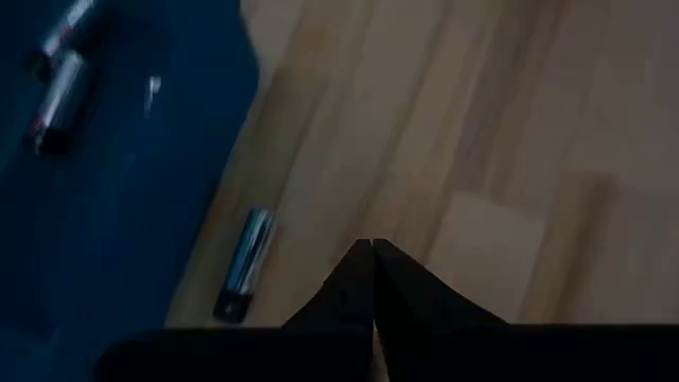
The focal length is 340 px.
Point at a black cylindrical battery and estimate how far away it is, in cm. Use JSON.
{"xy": [44, 58], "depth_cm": 16.9}
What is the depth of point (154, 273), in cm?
13.3
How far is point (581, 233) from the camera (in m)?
0.142
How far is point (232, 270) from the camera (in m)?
0.148
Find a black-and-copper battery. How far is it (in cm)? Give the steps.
Pixel: (237, 293)
Endpoints: (227, 321), (265, 210)
Span in pixels = sqrt((265 - 227)**2 + (321 - 210)**2) = 117 px
True span ~ 5.0 cm
Distance = focal length * true span / span in pixels = 340 * 5.0 / 117 = 14.5 cm
